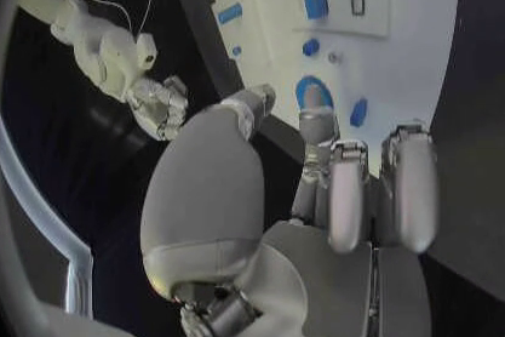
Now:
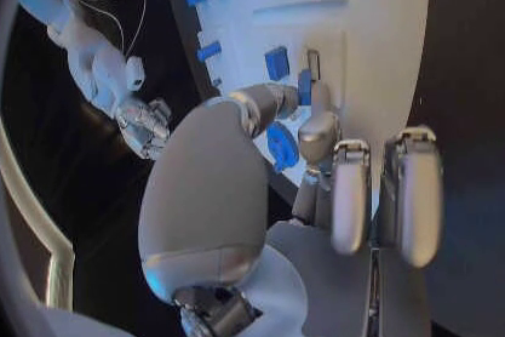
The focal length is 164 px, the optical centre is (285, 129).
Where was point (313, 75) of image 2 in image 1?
[356, 7]
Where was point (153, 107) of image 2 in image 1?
[167, 84]
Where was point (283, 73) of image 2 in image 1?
[322, 12]
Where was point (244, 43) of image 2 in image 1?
out of view
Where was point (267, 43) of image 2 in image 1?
out of view
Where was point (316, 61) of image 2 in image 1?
out of view
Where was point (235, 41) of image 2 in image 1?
out of view
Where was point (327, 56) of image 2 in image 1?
out of view
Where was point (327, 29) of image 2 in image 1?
out of view
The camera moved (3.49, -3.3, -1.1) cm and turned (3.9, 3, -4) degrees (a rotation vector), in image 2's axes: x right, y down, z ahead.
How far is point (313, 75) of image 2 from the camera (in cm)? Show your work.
In image 1: (356, 7)
Lens distortion: too large to triangulate
Estimated depth: about 13.5 cm
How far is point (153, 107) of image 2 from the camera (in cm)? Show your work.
In image 1: (167, 84)
Lens distortion: too large to triangulate
Estimated depth: about 27.5 cm
